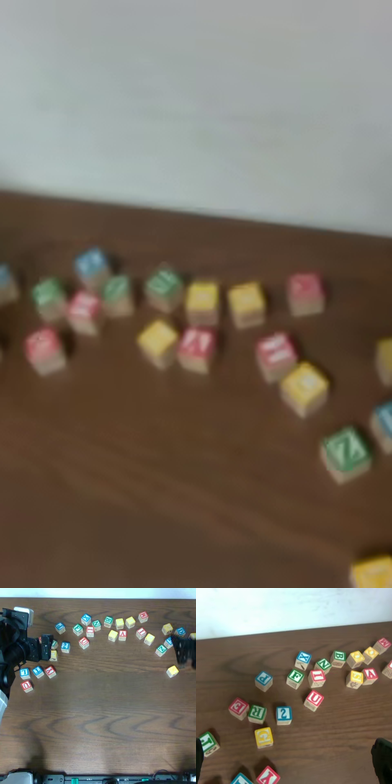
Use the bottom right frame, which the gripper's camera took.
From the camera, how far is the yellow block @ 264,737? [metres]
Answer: 0.330 m
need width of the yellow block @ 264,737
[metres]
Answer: 0.031 m
